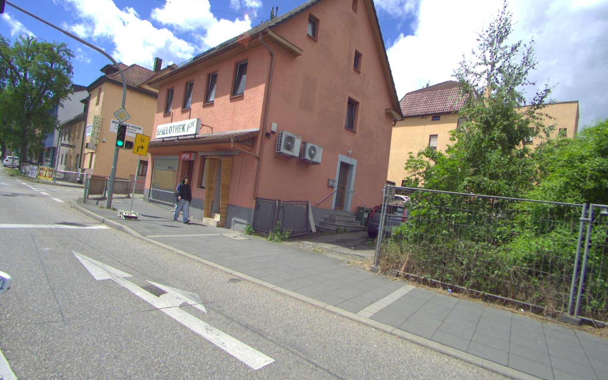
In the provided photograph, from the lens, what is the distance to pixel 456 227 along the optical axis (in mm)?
6929

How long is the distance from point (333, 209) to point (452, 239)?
23.5ft

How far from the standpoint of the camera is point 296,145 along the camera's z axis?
11220mm

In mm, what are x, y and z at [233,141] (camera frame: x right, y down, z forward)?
(-2299, -1744, 9935)

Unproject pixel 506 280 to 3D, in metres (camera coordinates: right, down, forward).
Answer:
(3.77, 1.47, 5.85)

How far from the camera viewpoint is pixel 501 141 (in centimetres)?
782

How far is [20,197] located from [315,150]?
1234 centimetres

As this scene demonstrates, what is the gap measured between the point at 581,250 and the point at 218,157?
33.2ft

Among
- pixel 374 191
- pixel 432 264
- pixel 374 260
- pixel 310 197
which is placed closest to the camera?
pixel 432 264

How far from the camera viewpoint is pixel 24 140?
99.0ft

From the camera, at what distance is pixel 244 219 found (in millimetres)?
10668

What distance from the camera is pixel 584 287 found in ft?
17.3

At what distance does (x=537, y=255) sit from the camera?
5661 mm

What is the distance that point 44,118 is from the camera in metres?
30.0

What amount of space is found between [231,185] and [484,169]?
802 centimetres

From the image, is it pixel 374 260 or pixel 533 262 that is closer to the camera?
pixel 533 262

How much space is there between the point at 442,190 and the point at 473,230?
1467 millimetres

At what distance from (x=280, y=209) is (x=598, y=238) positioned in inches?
296

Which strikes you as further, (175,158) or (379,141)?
(379,141)

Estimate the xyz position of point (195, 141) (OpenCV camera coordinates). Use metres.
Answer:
(-4.13, -2.05, 11.72)

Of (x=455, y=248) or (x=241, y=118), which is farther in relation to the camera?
(x=241, y=118)

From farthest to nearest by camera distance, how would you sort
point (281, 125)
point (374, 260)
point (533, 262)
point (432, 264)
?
point (281, 125)
point (374, 260)
point (432, 264)
point (533, 262)

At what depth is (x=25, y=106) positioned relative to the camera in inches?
1134
